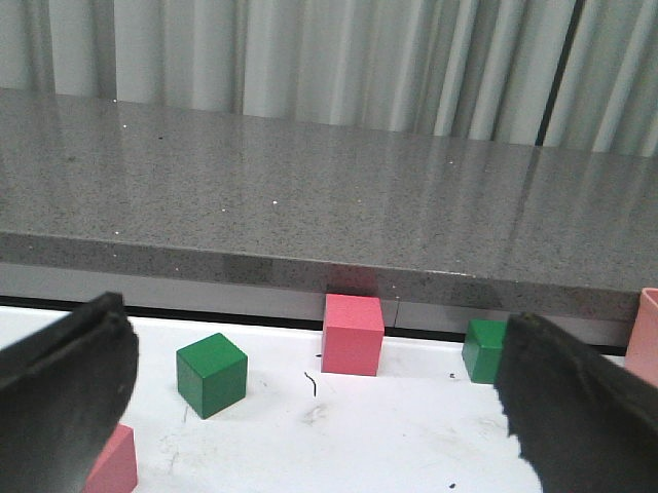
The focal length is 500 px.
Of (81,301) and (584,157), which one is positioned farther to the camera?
(584,157)

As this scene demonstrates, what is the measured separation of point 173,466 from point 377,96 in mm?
906

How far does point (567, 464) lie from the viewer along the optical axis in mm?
81

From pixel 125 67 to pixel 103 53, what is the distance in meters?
0.069

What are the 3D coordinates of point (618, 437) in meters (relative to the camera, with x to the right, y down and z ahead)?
(0.039, 0.029, 0.069)

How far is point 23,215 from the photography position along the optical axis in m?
0.583

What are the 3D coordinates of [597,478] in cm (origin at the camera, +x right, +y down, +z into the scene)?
(3.9, 3.7, 7.4)

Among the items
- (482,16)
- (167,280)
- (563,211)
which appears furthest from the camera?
(482,16)

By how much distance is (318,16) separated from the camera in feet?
3.534

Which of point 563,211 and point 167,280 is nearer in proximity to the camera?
point 167,280

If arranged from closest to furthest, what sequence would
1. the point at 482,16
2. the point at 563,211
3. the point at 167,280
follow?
1. the point at 167,280
2. the point at 563,211
3. the point at 482,16

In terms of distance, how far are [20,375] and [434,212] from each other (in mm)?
679

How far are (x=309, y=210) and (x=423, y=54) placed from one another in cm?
58.2

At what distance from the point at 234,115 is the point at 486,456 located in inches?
33.90

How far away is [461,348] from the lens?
59.3 centimetres

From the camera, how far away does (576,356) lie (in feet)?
0.255

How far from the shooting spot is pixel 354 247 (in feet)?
1.945

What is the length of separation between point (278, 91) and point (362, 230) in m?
0.588

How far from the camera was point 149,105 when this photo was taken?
1109mm

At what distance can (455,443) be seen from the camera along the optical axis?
46.9 centimetres

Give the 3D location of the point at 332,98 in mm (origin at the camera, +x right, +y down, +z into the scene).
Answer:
(6, -278, 1116)

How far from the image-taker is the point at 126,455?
0.373 m
